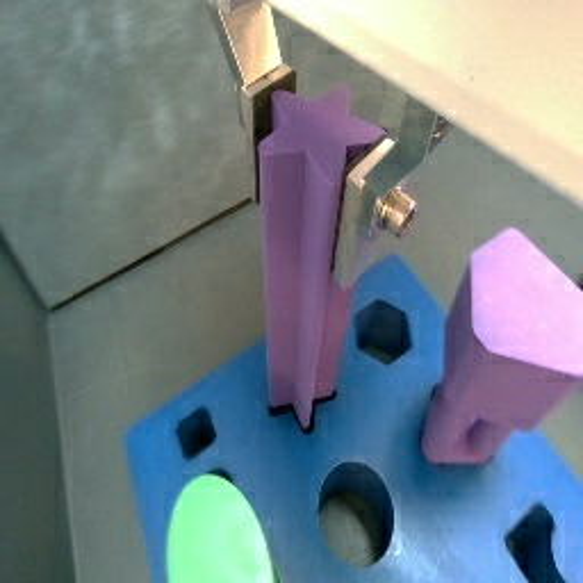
**Which is nearer in depth, the spot at pixel column 540, row 203 or the spot at pixel column 269, row 294?**
spot at pixel column 269, row 294

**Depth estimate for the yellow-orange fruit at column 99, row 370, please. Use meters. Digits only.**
not visible

**camera to the spot at pixel column 242, row 203 distance pls
Use meters. Digits only.**
0.404

